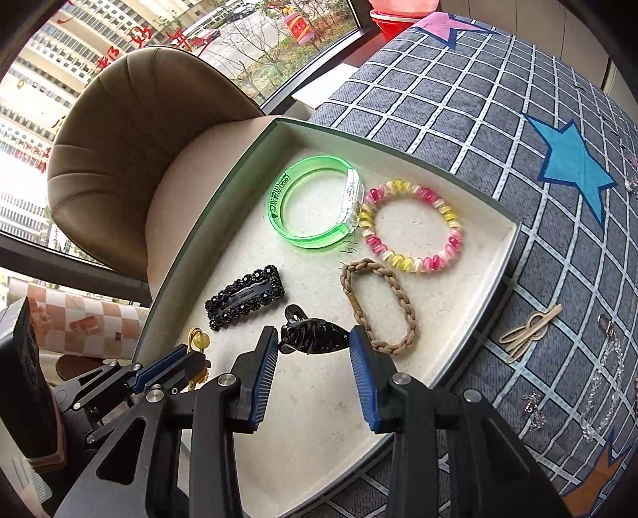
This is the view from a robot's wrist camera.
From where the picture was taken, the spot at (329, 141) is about 0.175 m away.
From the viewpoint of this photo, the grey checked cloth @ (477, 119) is 0.153 m away.
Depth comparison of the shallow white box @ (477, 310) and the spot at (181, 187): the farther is the spot at (181, 187).
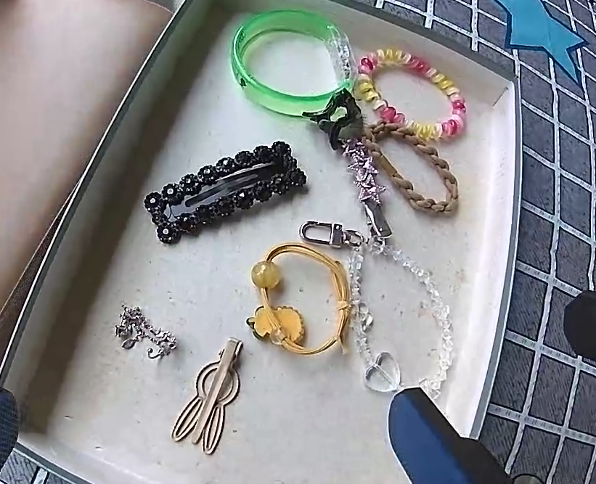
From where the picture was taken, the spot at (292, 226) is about 0.227 m away.
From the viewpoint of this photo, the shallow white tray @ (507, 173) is 0.243 m away.
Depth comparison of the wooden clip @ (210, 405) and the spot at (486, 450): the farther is the wooden clip @ (210, 405).
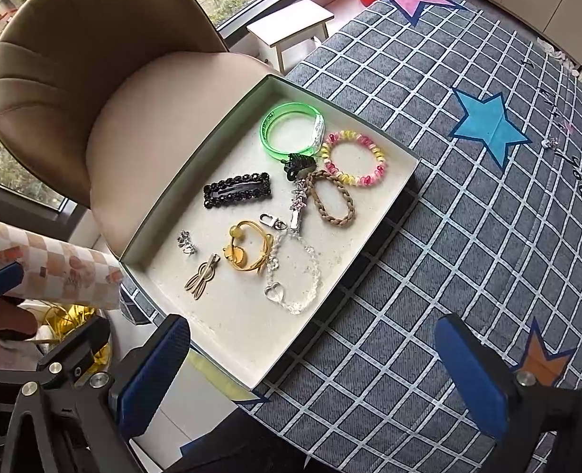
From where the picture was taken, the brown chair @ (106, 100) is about 0.585 m away.
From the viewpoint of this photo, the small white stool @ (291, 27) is 0.842 m away.
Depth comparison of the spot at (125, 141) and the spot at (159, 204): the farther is the spot at (125, 141).
